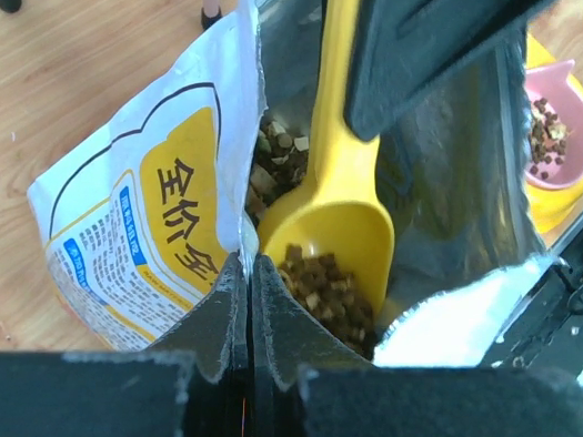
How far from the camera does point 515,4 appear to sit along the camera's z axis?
0.160m

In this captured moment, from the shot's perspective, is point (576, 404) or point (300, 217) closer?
point (576, 404)

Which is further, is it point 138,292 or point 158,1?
point 158,1

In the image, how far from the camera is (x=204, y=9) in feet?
1.348

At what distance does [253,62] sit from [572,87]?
0.504 metres

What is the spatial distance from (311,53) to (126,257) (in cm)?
11.9

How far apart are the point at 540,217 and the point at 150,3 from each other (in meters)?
0.443

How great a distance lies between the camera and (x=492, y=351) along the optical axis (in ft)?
1.673

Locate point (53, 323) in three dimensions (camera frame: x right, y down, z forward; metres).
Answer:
(-0.190, 0.084, 0.369)

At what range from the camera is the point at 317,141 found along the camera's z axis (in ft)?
0.583

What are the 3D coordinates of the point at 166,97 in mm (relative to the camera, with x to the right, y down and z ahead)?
(-47, -45, 175)

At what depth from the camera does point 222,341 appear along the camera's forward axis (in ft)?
0.270

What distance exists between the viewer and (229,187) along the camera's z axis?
137mm

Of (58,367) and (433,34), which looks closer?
(58,367)

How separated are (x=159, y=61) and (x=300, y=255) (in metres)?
0.297

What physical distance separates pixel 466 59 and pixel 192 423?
6.24 inches

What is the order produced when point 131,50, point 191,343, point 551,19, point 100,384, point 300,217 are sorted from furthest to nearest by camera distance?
point 551,19 > point 131,50 > point 300,217 > point 191,343 > point 100,384

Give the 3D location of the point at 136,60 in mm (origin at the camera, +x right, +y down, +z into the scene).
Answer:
(-138, -140, 412)

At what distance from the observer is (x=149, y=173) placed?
18.6cm

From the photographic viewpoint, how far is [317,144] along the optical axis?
0.178 meters

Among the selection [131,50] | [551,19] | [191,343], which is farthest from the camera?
[551,19]

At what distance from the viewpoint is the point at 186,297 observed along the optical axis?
0.615 ft

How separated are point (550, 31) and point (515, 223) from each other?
0.511m
